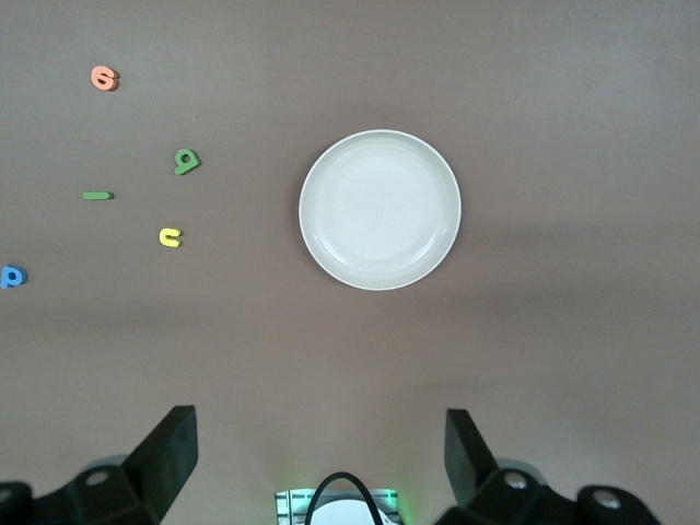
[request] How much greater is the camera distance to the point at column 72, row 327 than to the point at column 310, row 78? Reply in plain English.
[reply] Close to 91 mm.
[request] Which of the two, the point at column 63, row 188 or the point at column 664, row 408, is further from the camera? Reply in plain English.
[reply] The farther one is the point at column 664, row 408.
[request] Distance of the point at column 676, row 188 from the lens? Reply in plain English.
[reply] 533 mm, roughly.
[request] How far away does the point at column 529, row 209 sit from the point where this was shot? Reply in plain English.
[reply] Roughly 539 mm.
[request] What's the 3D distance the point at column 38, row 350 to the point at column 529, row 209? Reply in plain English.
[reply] Somewhere around 699 mm.
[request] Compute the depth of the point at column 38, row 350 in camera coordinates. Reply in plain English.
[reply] The camera is 592 mm from the point at column 38, row 350.
